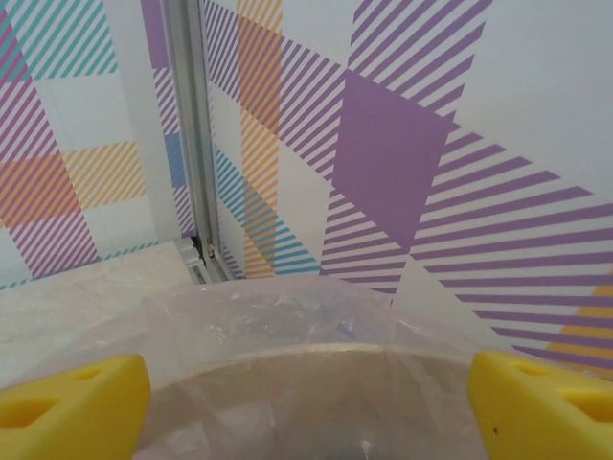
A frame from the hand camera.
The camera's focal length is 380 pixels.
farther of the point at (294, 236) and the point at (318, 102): The point at (294, 236).
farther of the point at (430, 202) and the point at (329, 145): The point at (329, 145).
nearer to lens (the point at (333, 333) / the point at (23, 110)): The point at (333, 333).
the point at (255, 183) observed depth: 17.0 inches.
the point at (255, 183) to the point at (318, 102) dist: 6.8 inches.
